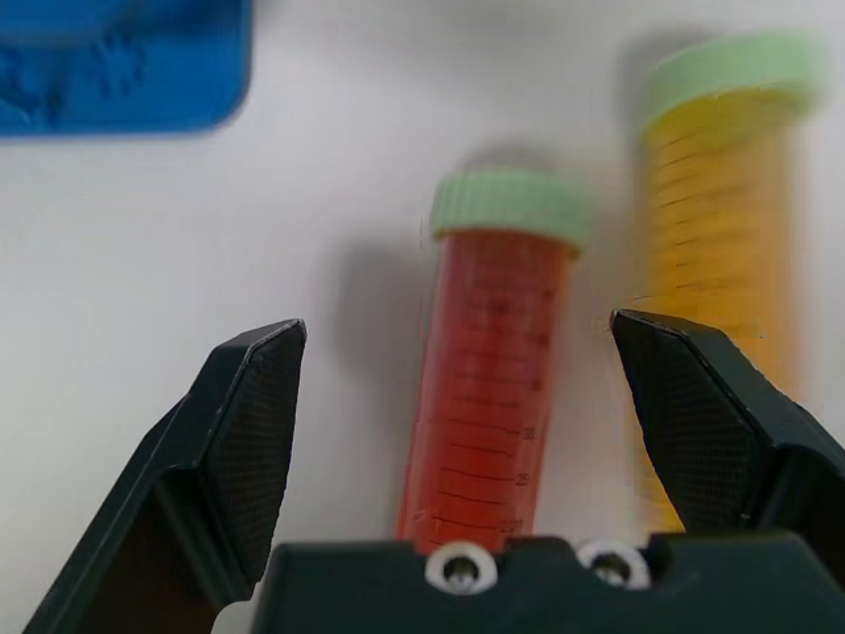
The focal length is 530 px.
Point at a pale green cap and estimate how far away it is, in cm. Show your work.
Pixel: (512, 206)
Edge pixels: (435, 201), (589, 214)
Size in the image = √((589 − 435)² + (214 − 201)²) = 155 px
Actual size ≈ 3.3 cm
Depth = focal length × actual size ÷ size in the image = 530 × 3.3 ÷ 155 = 11.3 cm
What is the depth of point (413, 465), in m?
0.111
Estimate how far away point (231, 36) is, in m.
0.135
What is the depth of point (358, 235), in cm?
13.0
